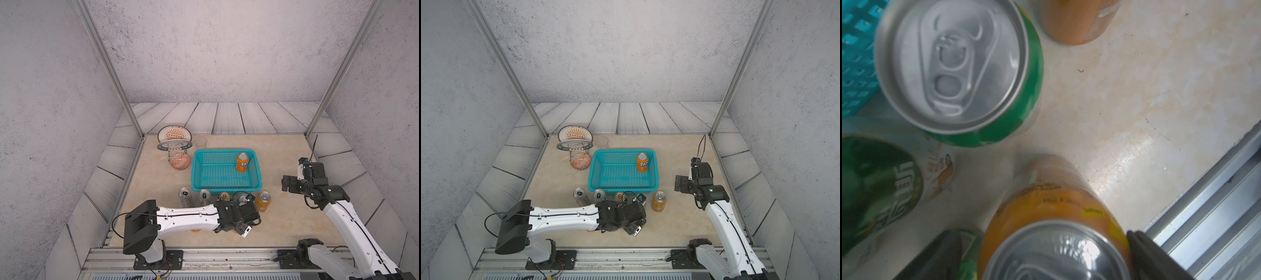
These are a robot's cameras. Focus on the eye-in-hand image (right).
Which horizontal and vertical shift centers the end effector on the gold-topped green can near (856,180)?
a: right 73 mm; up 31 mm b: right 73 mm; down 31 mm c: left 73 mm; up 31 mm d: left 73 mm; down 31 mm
c
